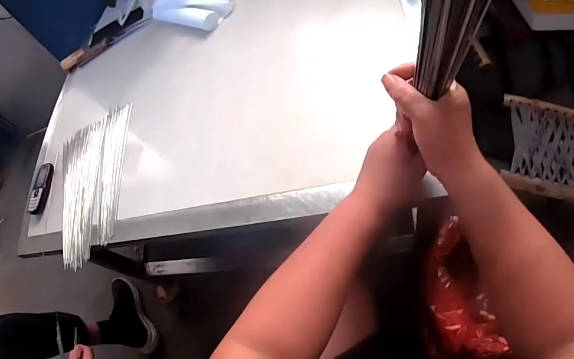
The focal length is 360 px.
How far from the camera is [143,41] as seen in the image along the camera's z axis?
0.756m

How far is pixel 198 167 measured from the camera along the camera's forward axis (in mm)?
542

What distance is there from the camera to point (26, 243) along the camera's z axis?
2.013ft

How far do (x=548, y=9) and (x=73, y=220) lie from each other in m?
1.149

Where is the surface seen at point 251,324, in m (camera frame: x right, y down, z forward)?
(-0.032, 0.128, 0.304)

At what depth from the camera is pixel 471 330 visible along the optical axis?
52.7 centimetres

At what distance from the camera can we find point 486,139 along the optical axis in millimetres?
1009

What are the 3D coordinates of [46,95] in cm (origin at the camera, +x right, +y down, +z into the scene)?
(-132.2, -48.4, 164.0)

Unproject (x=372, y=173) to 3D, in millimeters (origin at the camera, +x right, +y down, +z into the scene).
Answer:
(91, -8, 383)

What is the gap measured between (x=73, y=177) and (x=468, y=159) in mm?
673

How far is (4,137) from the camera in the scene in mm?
1592

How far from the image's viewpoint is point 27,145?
165.5 centimetres

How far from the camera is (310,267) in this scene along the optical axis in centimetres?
33.0

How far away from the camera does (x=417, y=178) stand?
377 mm
